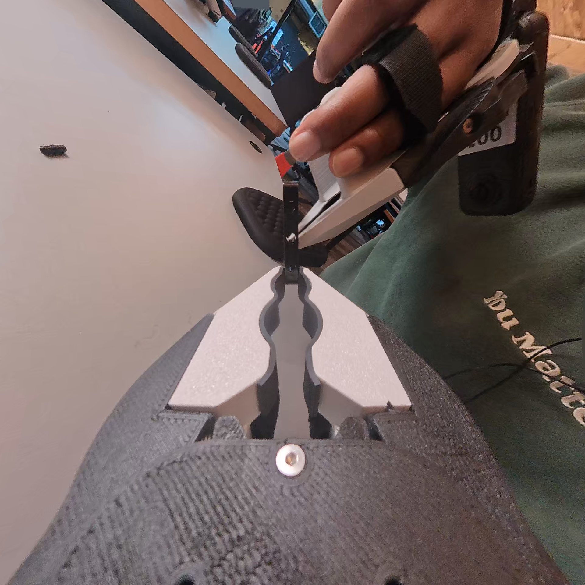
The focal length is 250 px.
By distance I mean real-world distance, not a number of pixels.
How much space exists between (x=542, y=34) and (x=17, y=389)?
1.050 ft

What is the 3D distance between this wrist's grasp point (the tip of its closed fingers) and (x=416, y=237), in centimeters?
22.0

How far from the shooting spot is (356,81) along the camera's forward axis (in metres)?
0.106

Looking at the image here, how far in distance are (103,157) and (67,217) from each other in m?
0.087

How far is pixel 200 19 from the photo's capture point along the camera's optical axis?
0.595 m

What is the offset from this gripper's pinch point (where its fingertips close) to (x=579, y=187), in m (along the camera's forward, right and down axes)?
(0.045, 0.231, -0.070)

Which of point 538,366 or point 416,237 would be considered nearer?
point 538,366

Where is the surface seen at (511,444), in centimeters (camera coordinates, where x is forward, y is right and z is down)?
(18.9, 16.8, 11.7)

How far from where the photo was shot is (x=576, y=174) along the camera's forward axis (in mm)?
205

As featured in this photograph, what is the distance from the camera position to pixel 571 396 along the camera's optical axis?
179 millimetres

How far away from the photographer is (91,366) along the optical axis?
0.411ft

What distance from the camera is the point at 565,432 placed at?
0.572 feet

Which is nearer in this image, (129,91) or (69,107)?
(69,107)

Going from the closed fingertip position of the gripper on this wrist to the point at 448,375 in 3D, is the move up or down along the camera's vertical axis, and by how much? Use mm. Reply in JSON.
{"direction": "down", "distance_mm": 90}

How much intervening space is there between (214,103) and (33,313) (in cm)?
56.3

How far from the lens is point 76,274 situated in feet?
0.475

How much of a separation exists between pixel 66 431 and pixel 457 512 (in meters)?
0.144

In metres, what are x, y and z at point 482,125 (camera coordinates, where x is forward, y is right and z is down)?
(0.114, 0.088, -0.077)

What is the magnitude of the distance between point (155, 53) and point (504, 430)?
709mm

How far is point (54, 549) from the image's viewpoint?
0.138ft

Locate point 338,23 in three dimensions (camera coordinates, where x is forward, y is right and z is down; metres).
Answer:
(0.111, 0.021, -0.122)

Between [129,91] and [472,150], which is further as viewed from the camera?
[129,91]

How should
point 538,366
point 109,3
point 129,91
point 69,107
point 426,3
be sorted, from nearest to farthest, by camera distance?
point 426,3
point 538,366
point 69,107
point 129,91
point 109,3

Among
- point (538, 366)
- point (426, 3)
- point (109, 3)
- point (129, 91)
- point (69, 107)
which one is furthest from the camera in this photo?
point (109, 3)

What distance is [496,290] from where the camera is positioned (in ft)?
0.740

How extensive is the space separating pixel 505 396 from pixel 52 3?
24.87 inches

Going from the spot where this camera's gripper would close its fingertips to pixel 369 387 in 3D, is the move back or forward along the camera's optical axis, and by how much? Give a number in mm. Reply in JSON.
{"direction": "back", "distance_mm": 84}
